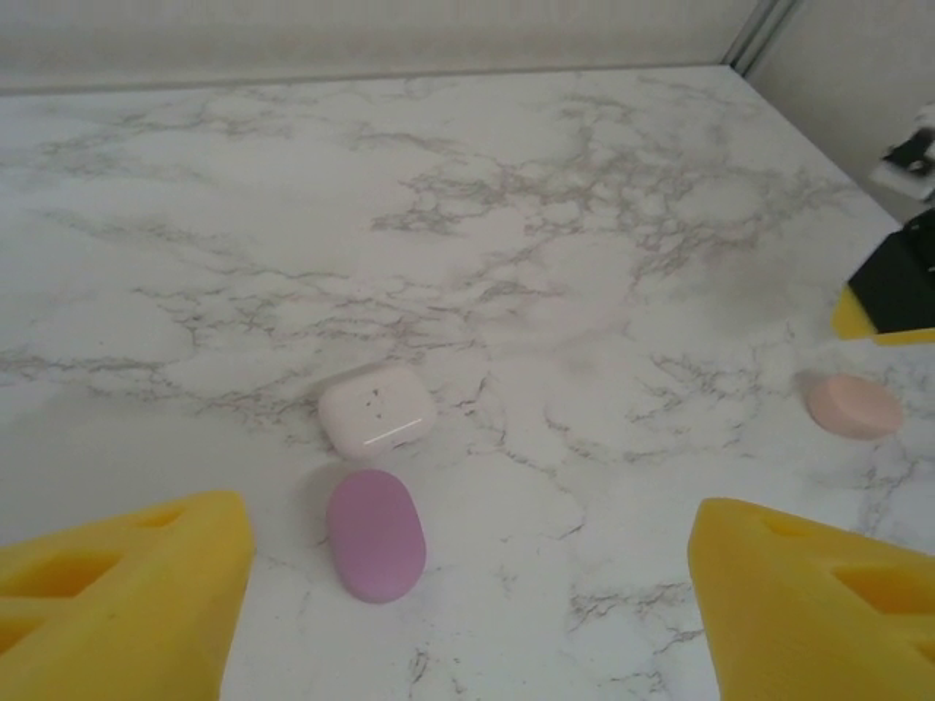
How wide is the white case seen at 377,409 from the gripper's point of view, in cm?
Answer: Around 5.6 centimeters, I'd say.
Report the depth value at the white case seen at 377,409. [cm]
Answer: Roughly 29.7 centimeters.
